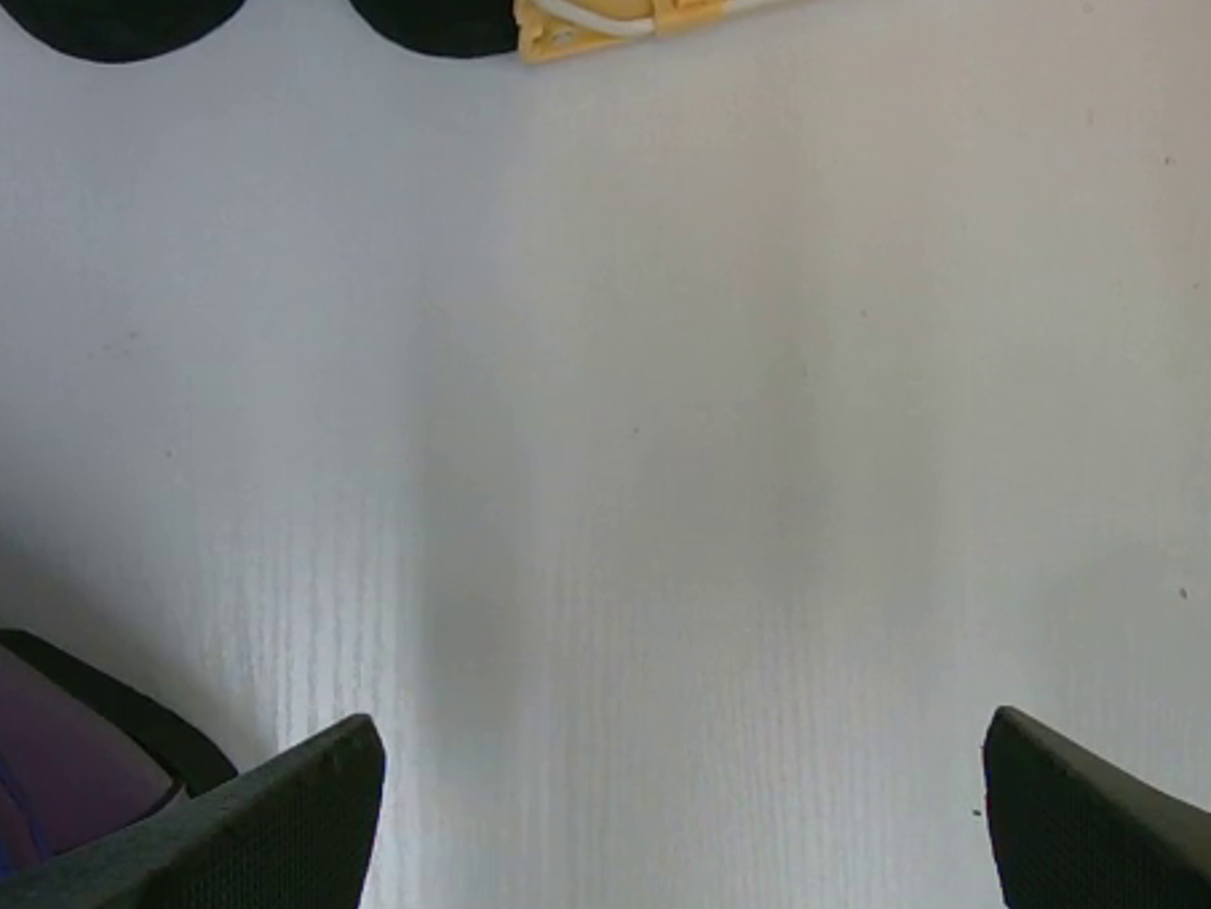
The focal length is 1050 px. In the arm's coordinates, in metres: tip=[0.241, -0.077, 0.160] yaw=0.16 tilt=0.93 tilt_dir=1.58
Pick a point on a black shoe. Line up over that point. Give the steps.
Black shoe: at (121, 9)
Where the gripper would land: (580, 686)
Gap right in the image ≈ -0.115 m
Gap up in the image ≈ 0.168 m
Image right, in the arm's axes = (cos(yaw), sin(yaw)) = (cos(0.16), sin(0.16)) = (0.987, 0.159)
Image up, in the arm's axes = (-sin(yaw), cos(yaw)) = (-0.159, 0.987)
Move = gap right × image right + gap up × image up = -0.115 × (0.987, 0.159) + 0.168 × (-0.159, 0.987) = (-0.140, 0.148) m
New position = tip + move = (0.241, -0.077) + (-0.140, 0.148) = (0.101, 0.071) m
Length of the move = √((-0.140)² + 0.148²) = 0.204 m
Lined up already (within 0.02 m)? 0.204 ≥ 0.02, so no
